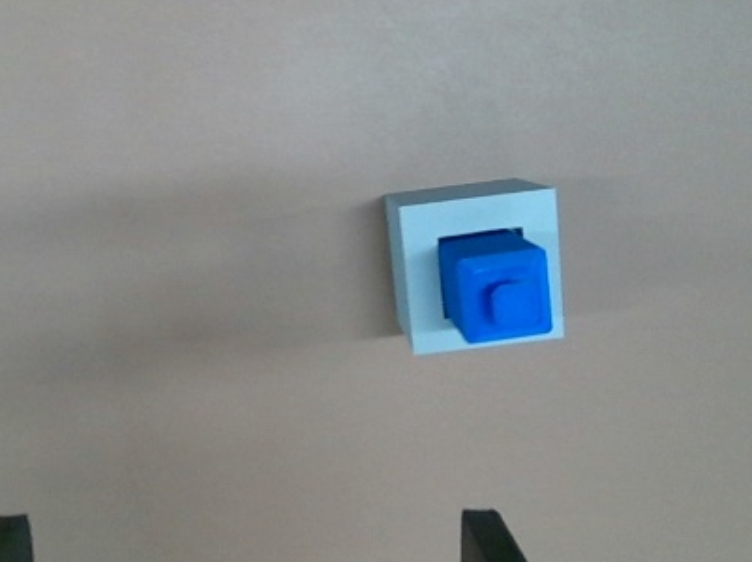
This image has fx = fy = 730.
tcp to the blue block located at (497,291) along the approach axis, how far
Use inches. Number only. 8.2
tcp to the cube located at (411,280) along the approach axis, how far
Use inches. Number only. 10.9
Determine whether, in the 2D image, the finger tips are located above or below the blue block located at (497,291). Below
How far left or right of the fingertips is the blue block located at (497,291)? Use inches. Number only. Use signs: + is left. -4.2
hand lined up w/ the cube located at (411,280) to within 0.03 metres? No
